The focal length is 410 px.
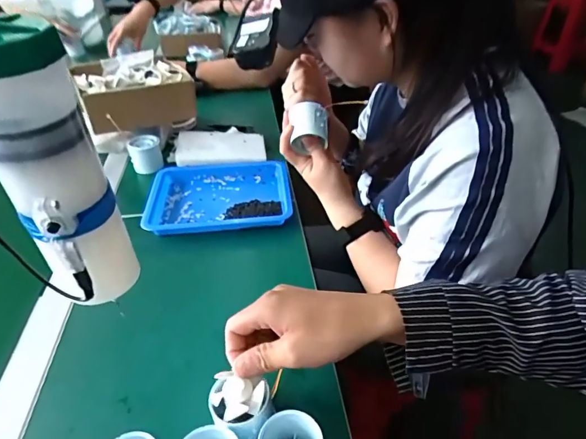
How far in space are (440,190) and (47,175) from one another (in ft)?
1.186

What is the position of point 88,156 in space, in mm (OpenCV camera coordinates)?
(-128, -40, 263)

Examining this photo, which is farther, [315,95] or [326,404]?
[315,95]

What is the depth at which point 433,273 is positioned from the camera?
18.52 inches

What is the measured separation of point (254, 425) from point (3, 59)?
12.03 inches

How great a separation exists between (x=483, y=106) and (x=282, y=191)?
1.133 feet

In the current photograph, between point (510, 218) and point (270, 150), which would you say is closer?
point (510, 218)

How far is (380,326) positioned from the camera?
335 millimetres

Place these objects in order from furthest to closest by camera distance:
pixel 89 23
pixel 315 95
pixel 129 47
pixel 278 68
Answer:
pixel 89 23, pixel 129 47, pixel 278 68, pixel 315 95

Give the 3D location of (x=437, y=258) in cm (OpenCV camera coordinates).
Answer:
(16.5, 4.5, 45.9)

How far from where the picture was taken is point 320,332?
332mm

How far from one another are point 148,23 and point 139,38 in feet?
0.185

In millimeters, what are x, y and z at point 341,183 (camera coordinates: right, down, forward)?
(70, -51, 575)

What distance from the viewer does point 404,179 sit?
502 millimetres

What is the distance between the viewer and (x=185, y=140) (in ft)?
2.614

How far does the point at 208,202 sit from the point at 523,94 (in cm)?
47.6

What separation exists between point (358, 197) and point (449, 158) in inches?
11.84

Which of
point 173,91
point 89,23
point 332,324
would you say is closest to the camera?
point 332,324

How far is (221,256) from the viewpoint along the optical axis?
1.988 feet

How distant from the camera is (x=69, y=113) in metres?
0.241

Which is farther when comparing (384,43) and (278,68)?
(278,68)

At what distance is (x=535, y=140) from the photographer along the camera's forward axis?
42.7 cm

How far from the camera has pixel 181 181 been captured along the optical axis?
72.5 cm
